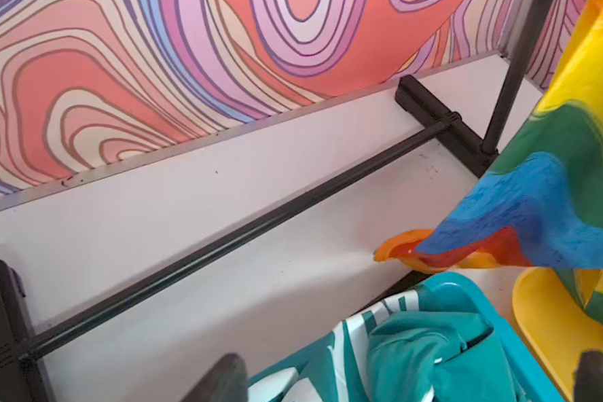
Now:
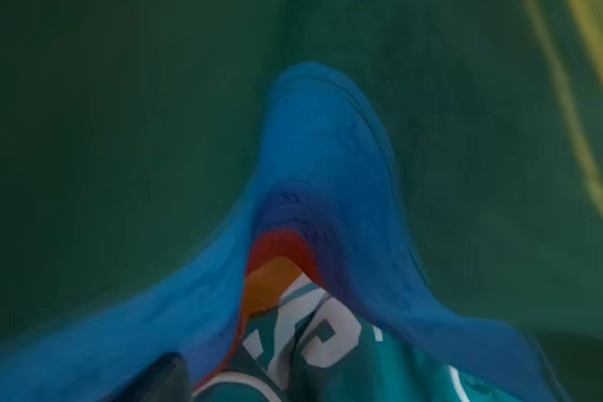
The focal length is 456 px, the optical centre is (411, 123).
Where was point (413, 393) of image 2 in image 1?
out of view
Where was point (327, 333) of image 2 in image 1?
out of view
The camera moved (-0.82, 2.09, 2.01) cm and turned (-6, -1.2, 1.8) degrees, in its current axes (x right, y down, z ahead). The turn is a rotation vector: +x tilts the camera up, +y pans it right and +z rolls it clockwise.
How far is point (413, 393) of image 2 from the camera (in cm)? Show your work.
Match in image 1: out of view, so can't triangulate
Estimated depth ≈ 27.2 cm
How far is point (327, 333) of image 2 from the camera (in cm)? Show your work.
Match in image 1: out of view, so can't triangulate
Estimated depth ≈ 27.2 cm
